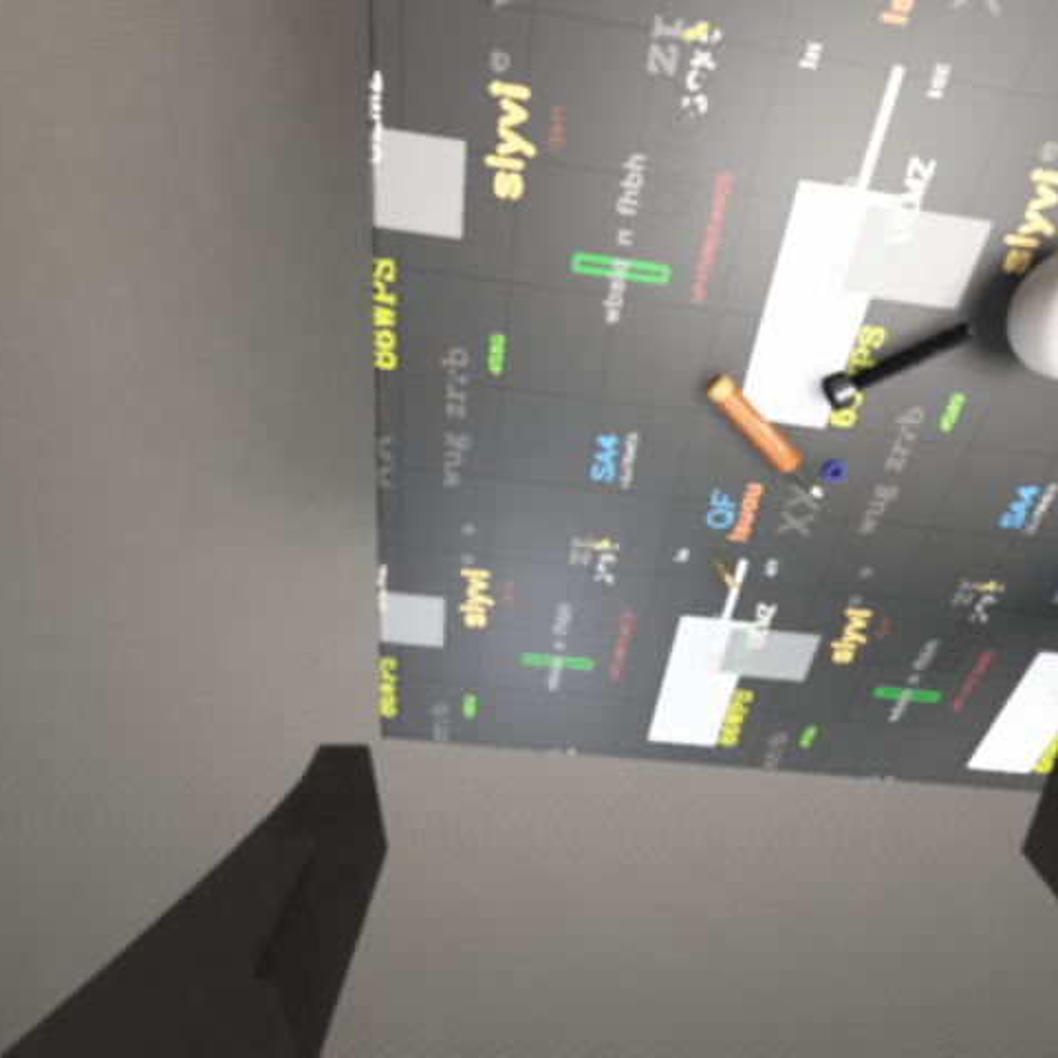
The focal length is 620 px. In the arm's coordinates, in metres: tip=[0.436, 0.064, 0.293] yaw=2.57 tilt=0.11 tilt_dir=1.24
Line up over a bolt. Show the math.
Bolt: at (891, 364)
Where the gripper would land: (595, 343)
Gap right in the picture ≈ 0.136 m
Gap up in the picture ≈ -0.010 m
Picture right, in the arm's axes = (cos(yaw), sin(yaw)) = (cos(2.57), sin(2.57)) = (-0.841, 0.541)
Picture up, in the arm's axes = (-sin(yaw), cos(yaw)) = (-0.541, -0.841)
Move = gap right · picture right + gap up · picture up = 0.136 · (-0.841, 0.541) + (-0.010) · (-0.541, -0.841) = (-0.109, 0.082) m
Target = tip + move = (0.436, 0.064) + (-0.109, 0.082) = (0.327, 0.146) m
Distance to move = √((-0.109)² + 0.082²) = 0.136 m
Lined up before the move (within 0.02 m)? 0.136 ≥ 0.02, so no
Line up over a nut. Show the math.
Nut: at (832, 463)
Where the gripper would land: (595, 343)
Gap right in the picture ≈ 0.122 m
Gap up in the picture ≈ -0.062 m
Picture right, in the arm's axes = (cos(yaw), sin(yaw)) = (cos(2.57), sin(2.57)) = (-0.841, 0.541)
Picture up, in the arm's axes = (-sin(yaw), cos(yaw)) = (-0.541, -0.841)
Move = gap right · picture right + gap up · picture up = 0.122 · (-0.841, 0.541) + (-0.062) · (-0.541, -0.841) = (-0.069, 0.118) m
Target = tip + move = (0.436, 0.064) + (-0.069, 0.118) = (0.367, 0.182) m
Distance to move = √((-0.069)² + 0.118²) = 0.137 m
Lined up before the move (within 0.02 m)? 0.137 ≥ 0.02, so no
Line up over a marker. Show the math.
Marker: at (759, 428)
Where the gripper would land: (595, 343)
Gap right in the picture ≈ 0.079 m
Gap up in the picture ≈ -0.040 m
Picture right, in the arm's axes = (cos(yaw), sin(yaw)) = (cos(2.57), sin(2.57)) = (-0.841, 0.541)
Picture up, in the arm's axes = (-sin(yaw), cos(yaw)) = (-0.541, -0.841)
Move = gap right · picture right + gap up · picture up = 0.079 · (-0.841, 0.541) + (-0.040) · (-0.541, -0.841) = (-0.045, 0.076) m
Target = tip + move = (0.436, 0.064) + (-0.045, 0.076) = (0.391, 0.140) m
Distance to move = √((-0.045)² + 0.076²) = 0.088 m
Lined up before the move (within 0.02 m)? 0.088 ≥ 0.02, so no
